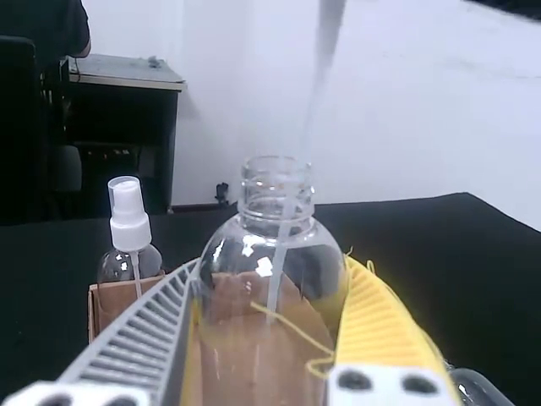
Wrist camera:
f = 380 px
distance camera to point 520,80 ... 68.3 centimeters
point 539,200 camera depth ... 65.9 centimeters
point 527,90 depth from viewpoint ... 67.3 centimeters
point 279,383 ↔ point 270,124 distance ... 149.0 centimeters
point 455,161 distance from viewpoint ... 80.2 centimeters
